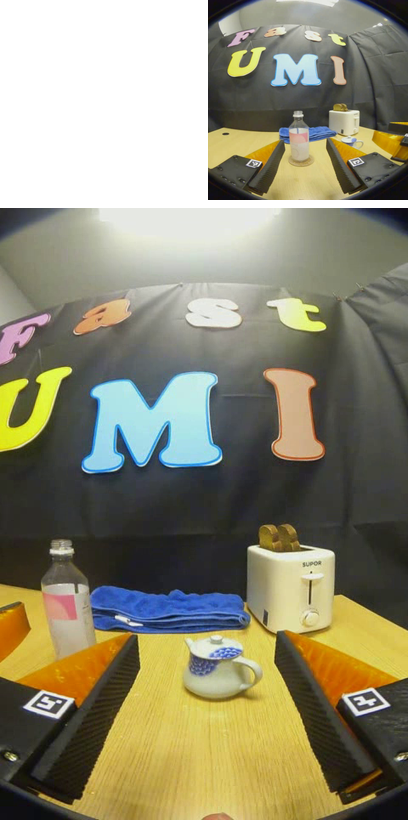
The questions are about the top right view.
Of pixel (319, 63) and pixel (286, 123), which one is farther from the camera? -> pixel (319, 63)
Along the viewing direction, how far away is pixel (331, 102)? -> 70.6cm
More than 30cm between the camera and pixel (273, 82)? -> yes
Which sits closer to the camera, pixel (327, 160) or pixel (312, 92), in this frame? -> pixel (327, 160)
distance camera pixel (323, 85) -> 70.0cm
